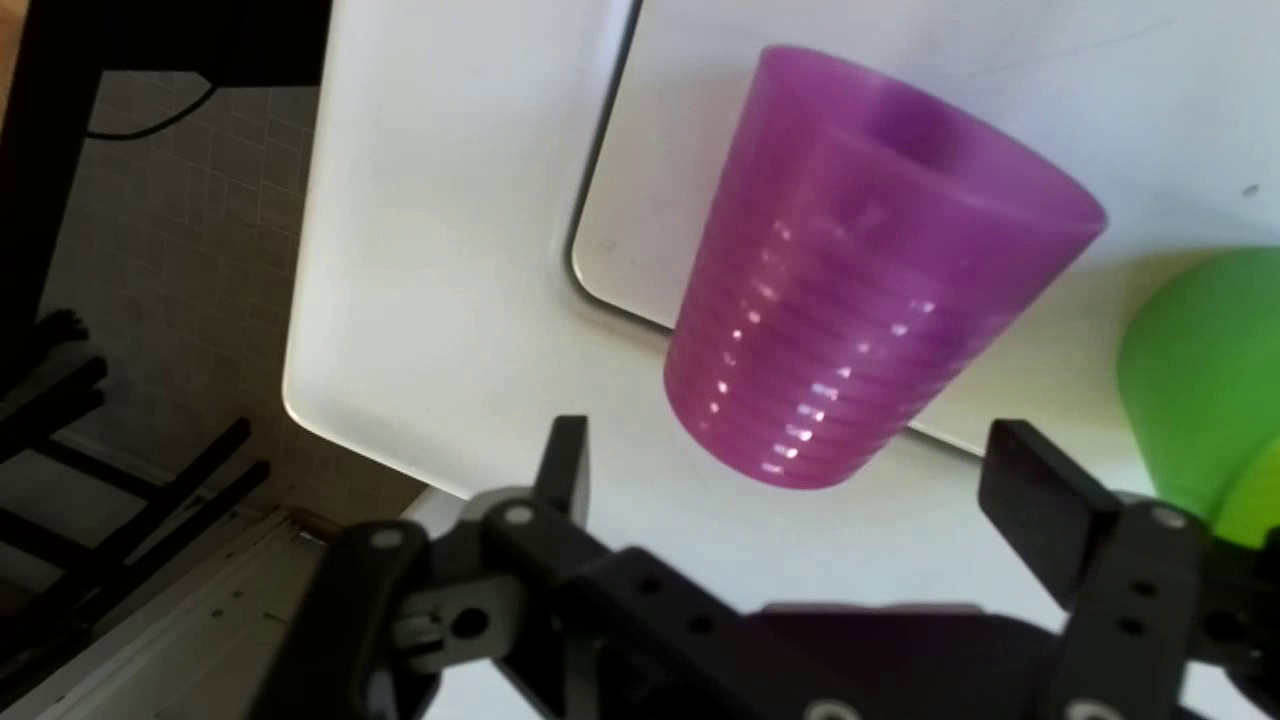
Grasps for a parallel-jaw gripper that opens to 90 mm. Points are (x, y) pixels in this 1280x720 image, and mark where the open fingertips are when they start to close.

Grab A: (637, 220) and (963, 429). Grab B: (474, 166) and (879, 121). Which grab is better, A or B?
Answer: A

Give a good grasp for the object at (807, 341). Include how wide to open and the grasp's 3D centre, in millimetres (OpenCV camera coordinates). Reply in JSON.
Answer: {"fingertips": [[664, 192], [1046, 351]], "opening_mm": 85, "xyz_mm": [43, -19, 153]}

